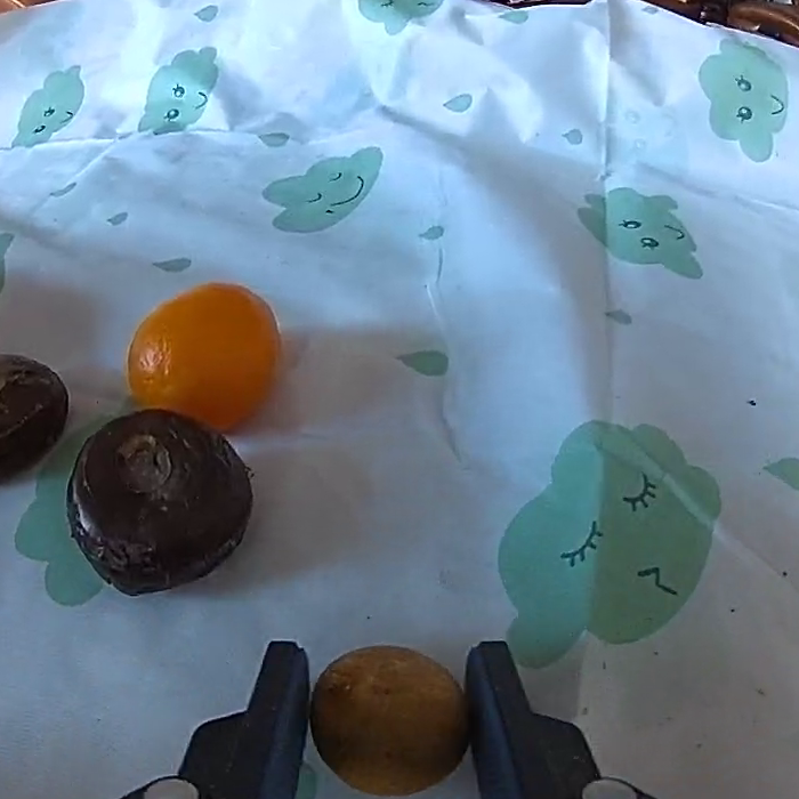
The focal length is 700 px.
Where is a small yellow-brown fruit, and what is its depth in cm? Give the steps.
Position in the image: (390, 719)
Edges: (311, 721), (468, 721)
Apparent size = 468 - 311 = 157 px
Real size: about 2.5 cm
Distance from the camera = focal length * real size / apparent size = 700 * 2.5 / 157 = 11.1 cm
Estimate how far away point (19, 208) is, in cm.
27.1
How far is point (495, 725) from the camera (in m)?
0.10
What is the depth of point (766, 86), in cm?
25.0
